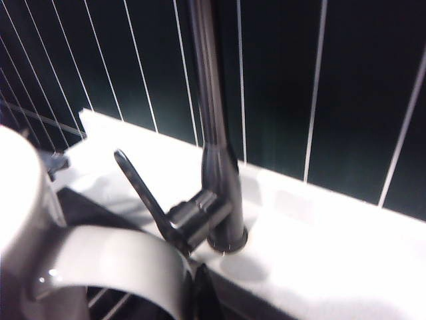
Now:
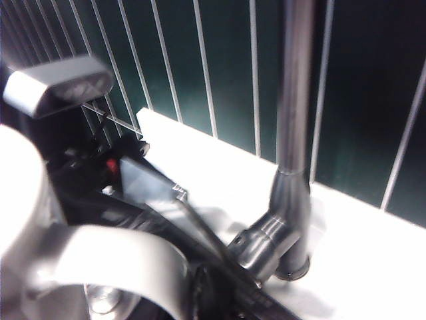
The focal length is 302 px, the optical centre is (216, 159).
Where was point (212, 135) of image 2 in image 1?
[154, 130]
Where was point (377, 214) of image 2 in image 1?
[302, 187]
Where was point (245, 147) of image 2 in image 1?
[184, 137]
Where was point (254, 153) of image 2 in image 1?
[194, 143]
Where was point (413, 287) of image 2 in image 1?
[336, 246]
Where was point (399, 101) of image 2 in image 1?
[302, 78]
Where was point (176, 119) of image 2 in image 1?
[119, 118]
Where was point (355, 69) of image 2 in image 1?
[264, 53]
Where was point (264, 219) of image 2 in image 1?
[198, 194]
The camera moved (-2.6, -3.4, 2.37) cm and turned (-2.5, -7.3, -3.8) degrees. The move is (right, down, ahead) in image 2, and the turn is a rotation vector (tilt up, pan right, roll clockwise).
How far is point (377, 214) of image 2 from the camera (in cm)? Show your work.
Same point in image 1: (302, 187)
Lens distortion: small
Without the rotation = (302, 187) rotated by (2.5, 7.3, 3.8) degrees = (343, 182)
Parallax in x = 343 − 377 = -34 px
Pixels from centre = 343 − 216 = 127 px
Depth = (focal length × move right − pixels from centre × move ahead) / parallax = (302 × (-2.6) − 127 × 2.37) / (-34) = (-785.2 − 300.99) / (-34) = -1086.19 / (-34) = 31.9 cm
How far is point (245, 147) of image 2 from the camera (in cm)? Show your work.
Same point in image 1: (184, 137)
Lens distortion: small
Without the rotation = (184, 137) rotated by (2.5, 7.3, 3.8) degrees = (224, 123)
Parallax in y = 123 − 147 = -24 px
Pixels from centre = 123 − 159 = -36 px
Depth = (focal length × move down − pixels from centre × move ahead) / parallax = (302 × (-3.4) − (-36) × 2.37) / (-24) = (-1026.8 − (-85.32)) / (-24) = -941.48 / (-24) = 39.2 cm
